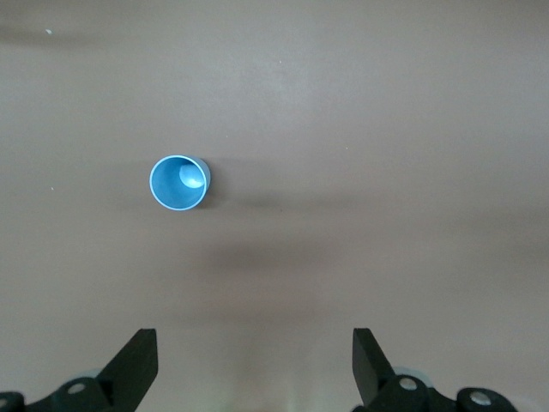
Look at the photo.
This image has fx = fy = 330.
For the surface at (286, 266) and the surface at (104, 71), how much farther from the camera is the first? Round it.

With the surface at (104, 71) set to zero depth, the surface at (286, 266) sits at 10 cm.

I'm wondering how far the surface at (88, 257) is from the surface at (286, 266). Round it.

The 3D distance between the surface at (286, 266) and the surface at (88, 257) comes to 36 cm.

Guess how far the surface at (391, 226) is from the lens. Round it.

The distance from the camera to the surface at (391, 226) is 60 cm.

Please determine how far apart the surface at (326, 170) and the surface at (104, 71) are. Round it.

Between the surface at (326, 170) and the surface at (104, 71), the distance is 39 cm.

